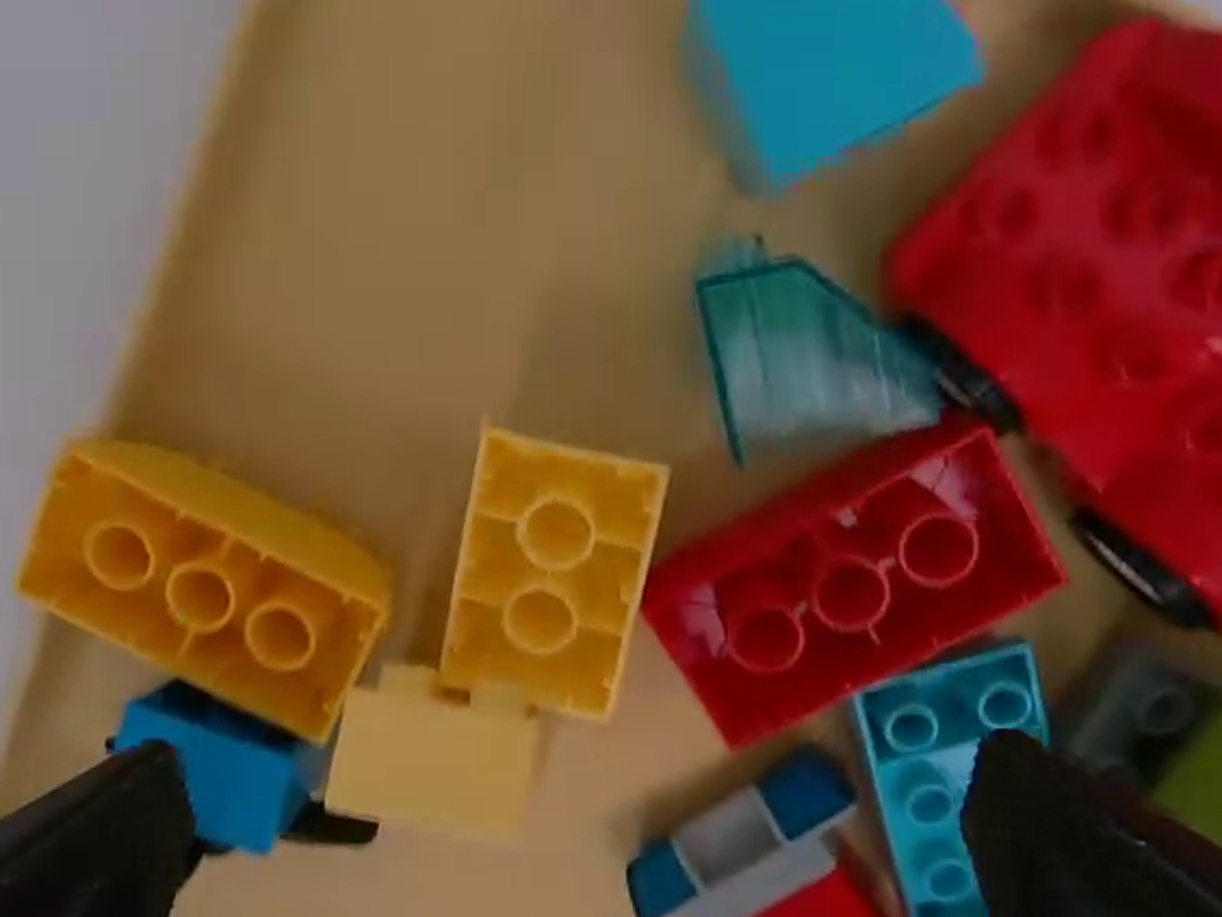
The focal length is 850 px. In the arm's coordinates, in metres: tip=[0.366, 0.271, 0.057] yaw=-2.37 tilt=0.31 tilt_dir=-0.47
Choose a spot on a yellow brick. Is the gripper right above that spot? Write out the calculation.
Yellow brick: pixel (553, 577)
Spot straight below the gripper: (612, 608)
Offset right in the image ≈ -0.011 m
Offset up in the image ≈ 0.006 m
Image right, in the arm's axes = (cos(yaw), sin(yaw)) = (cos(-2.37), sin(-2.37)) = (-0.717, -0.697)
Image up, in the arm's axes = (-sin(yaw), cos(yaw)) = (0.697, -0.717)
Move = offset right · image right + offset up · image up = -0.011 · (-0.717, -0.697) + 0.006 · (0.697, -0.717) = (0.012, 0.003) m
Target = tip + move = (0.366, 0.271) + (0.012, 0.003) = (0.378, 0.274) m
Length of the move = √(0.012² + 0.003²) = 0.012 m
Lined up (within 0.02 m)? 0.012 < 0.02, so yes
